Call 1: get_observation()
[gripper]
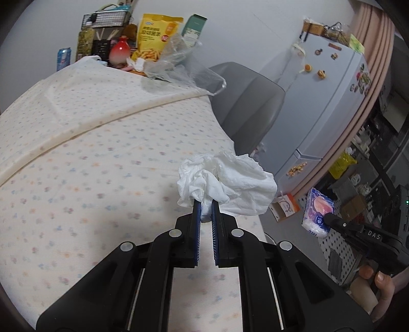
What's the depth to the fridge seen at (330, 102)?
66.3 centimeters
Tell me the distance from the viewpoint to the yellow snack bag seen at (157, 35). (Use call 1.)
51.4 centimeters
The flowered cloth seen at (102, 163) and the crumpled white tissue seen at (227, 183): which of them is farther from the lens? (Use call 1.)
the flowered cloth
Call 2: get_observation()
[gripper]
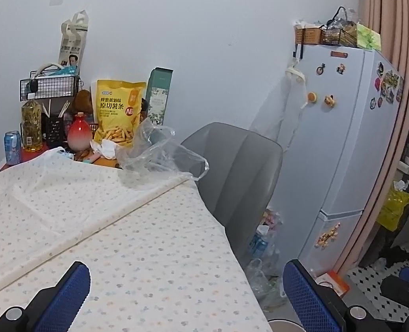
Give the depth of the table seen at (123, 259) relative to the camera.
40.2 centimeters
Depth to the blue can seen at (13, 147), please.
62.1 centimeters
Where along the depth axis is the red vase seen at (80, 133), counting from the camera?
82.6 centimeters
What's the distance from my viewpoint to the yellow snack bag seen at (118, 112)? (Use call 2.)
89.2 centimeters
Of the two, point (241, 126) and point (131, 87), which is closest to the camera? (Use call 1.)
point (131, 87)
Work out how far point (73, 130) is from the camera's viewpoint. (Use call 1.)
19.3 centimeters
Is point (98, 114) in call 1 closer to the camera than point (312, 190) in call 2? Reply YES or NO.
YES
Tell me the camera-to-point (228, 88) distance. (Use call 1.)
72.3 centimeters
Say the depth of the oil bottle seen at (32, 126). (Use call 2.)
75.6 centimeters
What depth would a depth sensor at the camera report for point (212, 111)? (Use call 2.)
127.3 centimeters
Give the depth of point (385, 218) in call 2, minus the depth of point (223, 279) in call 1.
112.4 centimeters
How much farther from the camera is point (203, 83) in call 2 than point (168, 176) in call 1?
97.3 centimeters
